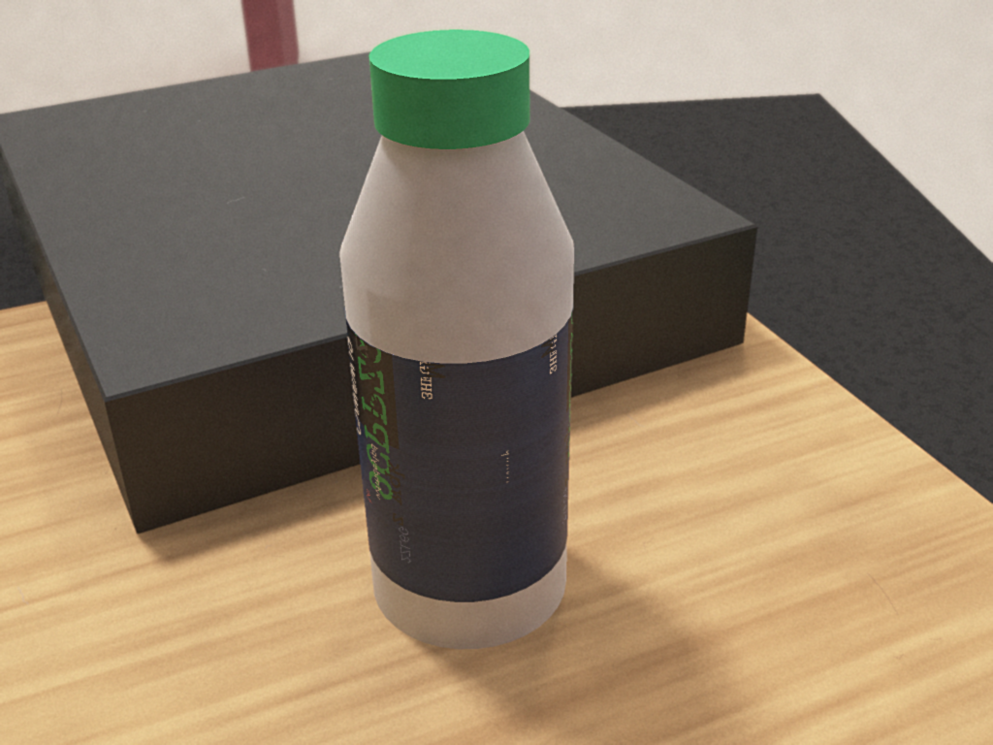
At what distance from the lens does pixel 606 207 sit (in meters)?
0.363

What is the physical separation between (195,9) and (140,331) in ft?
12.637

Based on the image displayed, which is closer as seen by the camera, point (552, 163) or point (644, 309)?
point (644, 309)

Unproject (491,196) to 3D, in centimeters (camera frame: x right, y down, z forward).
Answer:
(-0.1, -3.3, 21.2)

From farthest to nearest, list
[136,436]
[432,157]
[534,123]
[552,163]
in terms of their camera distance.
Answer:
1. [534,123]
2. [552,163]
3. [136,436]
4. [432,157]

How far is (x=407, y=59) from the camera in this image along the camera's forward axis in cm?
20.9

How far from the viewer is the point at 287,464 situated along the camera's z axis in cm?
31.1

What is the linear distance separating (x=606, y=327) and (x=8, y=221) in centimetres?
26.7

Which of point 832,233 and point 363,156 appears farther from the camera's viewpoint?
point 832,233

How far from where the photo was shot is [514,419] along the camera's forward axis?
232 millimetres

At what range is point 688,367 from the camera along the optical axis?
364 mm

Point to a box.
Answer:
(246,276)

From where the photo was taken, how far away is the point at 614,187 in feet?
1.232

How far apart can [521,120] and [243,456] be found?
0.441ft

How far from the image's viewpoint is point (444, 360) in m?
0.221

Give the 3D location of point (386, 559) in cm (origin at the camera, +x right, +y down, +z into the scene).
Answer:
(-2.5, 4.3, 26.0)

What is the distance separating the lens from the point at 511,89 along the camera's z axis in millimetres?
206

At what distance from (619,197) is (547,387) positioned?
15.0 cm
